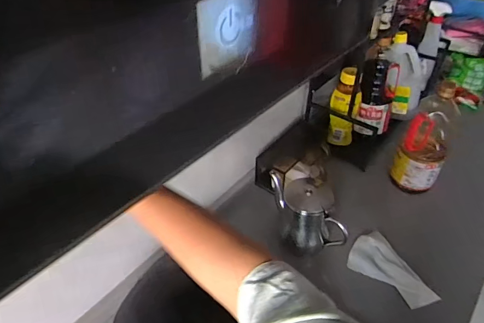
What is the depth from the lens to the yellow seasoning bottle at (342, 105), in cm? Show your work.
Edges: (352, 67), (335, 145)
Physical size across the view ~ 22.0 cm
Size in the image = sqrt((352 - 335)**2 + (145 - 67)**2) = 80 px
Focal length ~ 380 px
Depth = focal length * physical size / size in the image = 380 * 22.0 / 80 = 104.5 cm
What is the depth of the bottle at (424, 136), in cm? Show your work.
Edges: (448, 79), (408, 192)
Physical size across the view ~ 28.7 cm
Size in the image = sqrt((448 - 408)**2 + (192 - 79)**2) = 120 px
Depth = focal length * physical size / size in the image = 380 * 28.7 / 120 = 90.9 cm
